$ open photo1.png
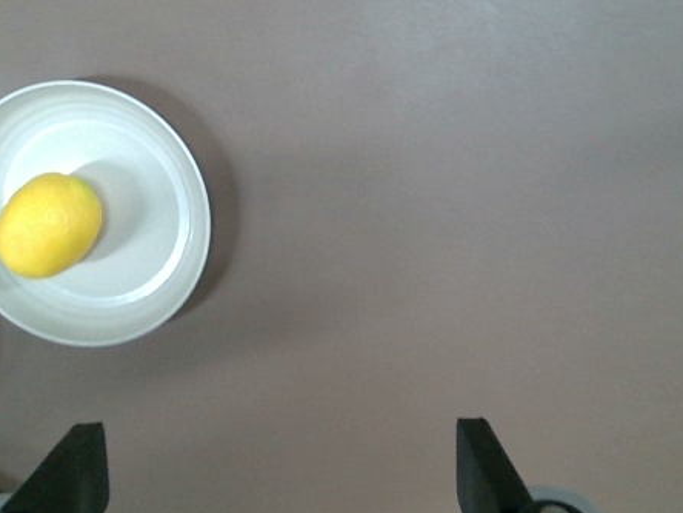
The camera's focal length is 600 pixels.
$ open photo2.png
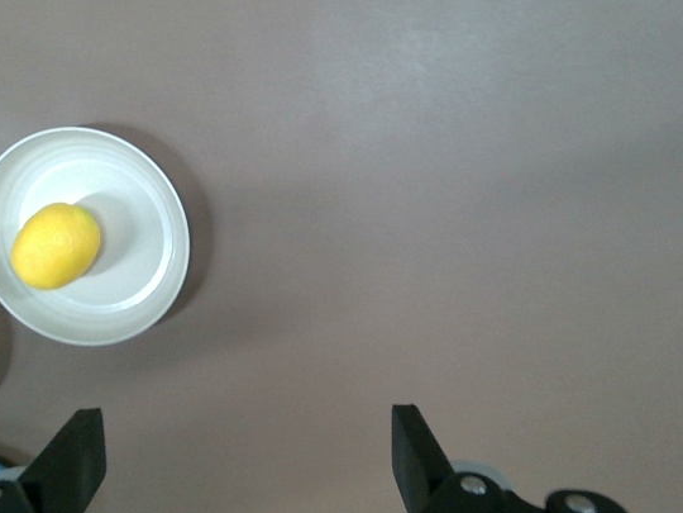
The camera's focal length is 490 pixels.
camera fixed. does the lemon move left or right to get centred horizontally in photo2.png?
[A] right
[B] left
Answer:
A
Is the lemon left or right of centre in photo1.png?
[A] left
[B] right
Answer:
A
